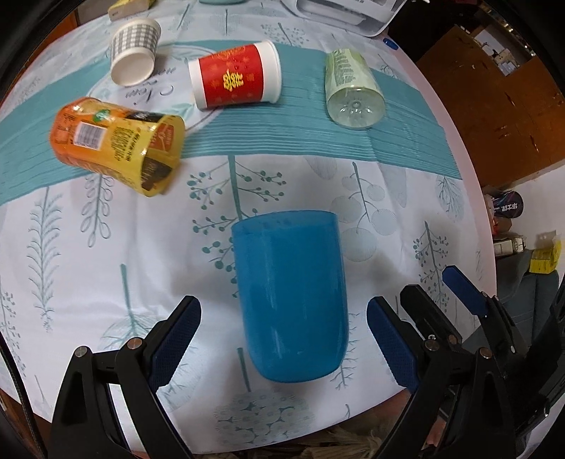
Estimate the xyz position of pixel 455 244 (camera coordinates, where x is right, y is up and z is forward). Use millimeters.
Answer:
(258, -7, 246)

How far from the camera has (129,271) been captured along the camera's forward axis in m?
0.138

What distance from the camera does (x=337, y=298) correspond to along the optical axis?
0.112 m

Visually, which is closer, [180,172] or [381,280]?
[180,172]

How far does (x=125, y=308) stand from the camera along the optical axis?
131 mm

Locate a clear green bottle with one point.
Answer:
[351, 88]

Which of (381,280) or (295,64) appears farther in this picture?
(295,64)

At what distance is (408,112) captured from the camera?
0.917 feet

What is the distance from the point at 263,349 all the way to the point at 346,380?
0.382ft

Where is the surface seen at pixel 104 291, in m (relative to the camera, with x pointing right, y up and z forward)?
(-0.141, -0.041, 0.128)

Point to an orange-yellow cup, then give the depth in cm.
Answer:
(120, 143), 10.0 cm

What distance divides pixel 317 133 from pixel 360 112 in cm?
5.7

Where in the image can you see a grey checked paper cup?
(136, 51)

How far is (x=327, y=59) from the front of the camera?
8.28 inches

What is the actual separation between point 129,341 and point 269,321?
0.230ft

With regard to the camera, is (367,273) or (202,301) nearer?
(202,301)

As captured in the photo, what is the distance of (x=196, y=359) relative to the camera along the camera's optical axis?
139 millimetres

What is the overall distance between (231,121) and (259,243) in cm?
14.4

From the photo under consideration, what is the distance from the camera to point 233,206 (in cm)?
17.1

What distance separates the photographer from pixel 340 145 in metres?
0.215

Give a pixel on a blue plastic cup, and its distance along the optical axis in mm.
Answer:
(291,297), 106 mm
